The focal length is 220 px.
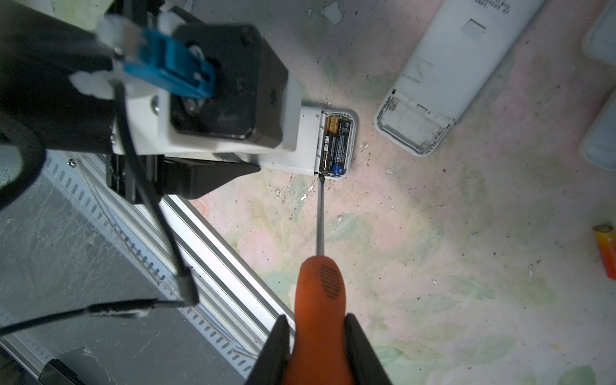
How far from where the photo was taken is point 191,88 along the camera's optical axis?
0.061m

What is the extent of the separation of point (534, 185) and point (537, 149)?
0.027 meters

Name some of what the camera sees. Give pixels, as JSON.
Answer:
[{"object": "orange battery", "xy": [605, 249]}, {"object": "screwdriver", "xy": [320, 293]}]

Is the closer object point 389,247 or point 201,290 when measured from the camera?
point 389,247

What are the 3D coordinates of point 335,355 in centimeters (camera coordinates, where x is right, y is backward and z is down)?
(0.7, -7.1, 4.7)

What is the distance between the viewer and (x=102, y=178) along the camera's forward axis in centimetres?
26.6

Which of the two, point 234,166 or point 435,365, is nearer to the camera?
point 234,166

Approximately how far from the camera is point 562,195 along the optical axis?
0.567 feet

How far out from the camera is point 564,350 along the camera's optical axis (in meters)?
0.206

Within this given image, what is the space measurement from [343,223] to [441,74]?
0.137m

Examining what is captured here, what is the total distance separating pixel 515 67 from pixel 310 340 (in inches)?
8.59

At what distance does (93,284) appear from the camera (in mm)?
323

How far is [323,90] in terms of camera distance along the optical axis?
18.9cm

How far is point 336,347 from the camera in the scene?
2.88 inches

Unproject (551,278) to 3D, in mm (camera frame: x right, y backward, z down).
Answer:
(210, -191, 63)

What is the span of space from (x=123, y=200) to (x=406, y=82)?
334 millimetres

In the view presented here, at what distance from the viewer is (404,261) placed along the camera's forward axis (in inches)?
8.46
